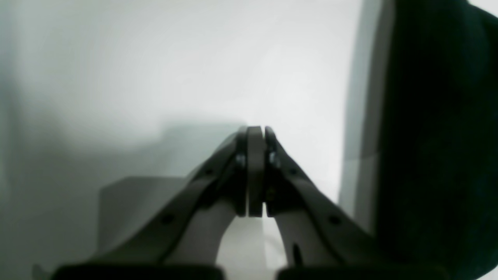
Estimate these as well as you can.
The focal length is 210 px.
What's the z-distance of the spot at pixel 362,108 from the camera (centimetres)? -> It's roughly 13.1 centimetres from the lens.
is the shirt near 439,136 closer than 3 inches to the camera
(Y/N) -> N
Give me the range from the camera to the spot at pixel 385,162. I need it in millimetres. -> It's 135 millimetres away.
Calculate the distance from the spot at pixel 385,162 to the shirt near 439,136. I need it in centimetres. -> 3.7 centimetres or so.
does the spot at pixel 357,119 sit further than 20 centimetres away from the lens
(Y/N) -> N
